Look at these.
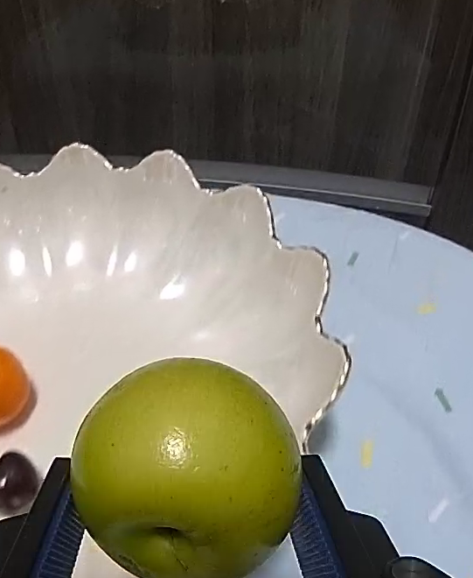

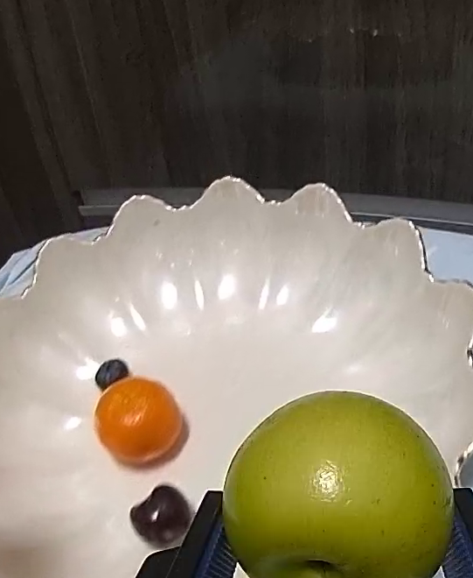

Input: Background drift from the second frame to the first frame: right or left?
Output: left
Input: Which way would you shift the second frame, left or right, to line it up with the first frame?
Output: left
